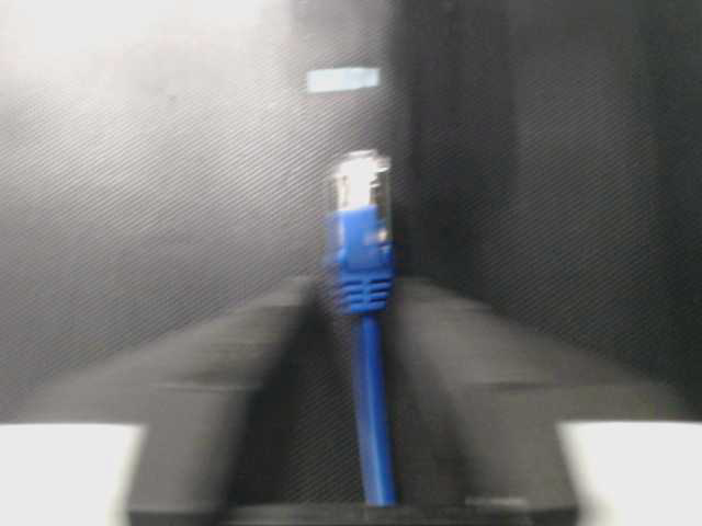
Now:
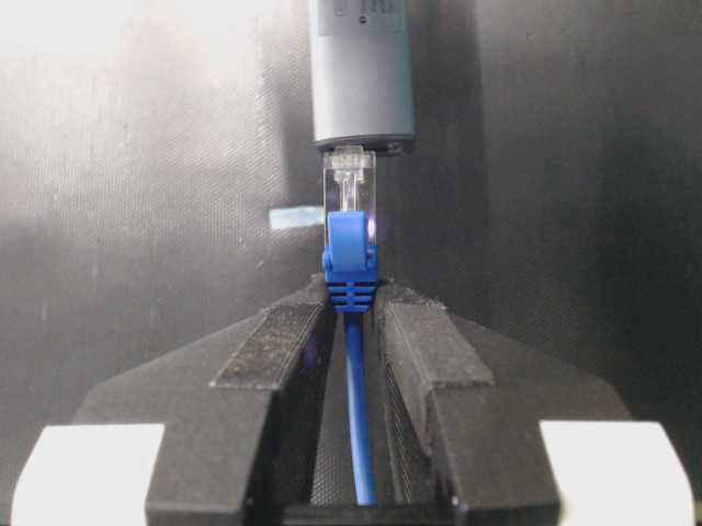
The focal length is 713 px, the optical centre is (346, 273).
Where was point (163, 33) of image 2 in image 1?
out of view
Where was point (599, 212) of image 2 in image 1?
out of view
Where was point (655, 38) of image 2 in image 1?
out of view
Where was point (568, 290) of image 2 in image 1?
[683, 171]
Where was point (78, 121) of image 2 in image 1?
out of view
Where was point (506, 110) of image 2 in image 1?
out of view
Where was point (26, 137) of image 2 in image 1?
out of view
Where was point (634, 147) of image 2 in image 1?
out of view
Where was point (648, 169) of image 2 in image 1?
out of view
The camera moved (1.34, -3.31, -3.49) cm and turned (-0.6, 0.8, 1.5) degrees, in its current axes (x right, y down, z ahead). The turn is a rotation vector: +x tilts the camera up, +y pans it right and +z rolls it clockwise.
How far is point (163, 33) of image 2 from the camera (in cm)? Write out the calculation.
In image 1: out of view, so can't triangulate
Estimated depth ≈ 22.5 cm
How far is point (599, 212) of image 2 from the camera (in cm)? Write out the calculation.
In image 1: out of view, so can't triangulate
Estimated depth ≈ 20.9 cm
